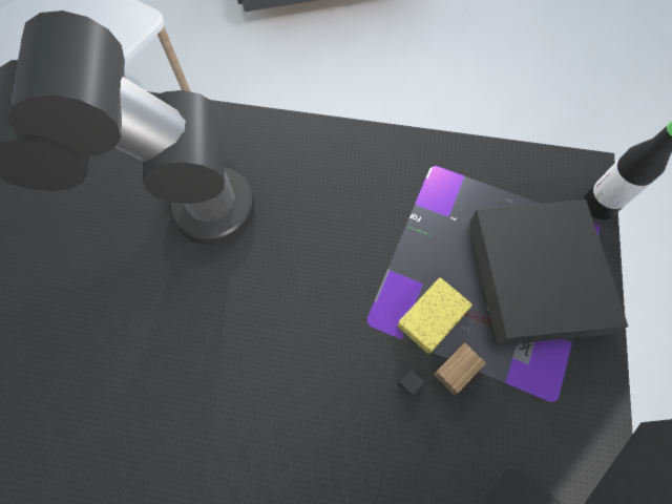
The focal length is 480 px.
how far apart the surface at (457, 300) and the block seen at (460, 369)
around 10.5 centimeters
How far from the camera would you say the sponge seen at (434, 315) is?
around 75.0 centimeters
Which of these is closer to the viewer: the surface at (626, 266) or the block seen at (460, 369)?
the block seen at (460, 369)
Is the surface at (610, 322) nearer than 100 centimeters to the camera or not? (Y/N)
Y
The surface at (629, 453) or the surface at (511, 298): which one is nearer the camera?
the surface at (629, 453)
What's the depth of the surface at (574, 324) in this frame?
around 72.1 centimeters
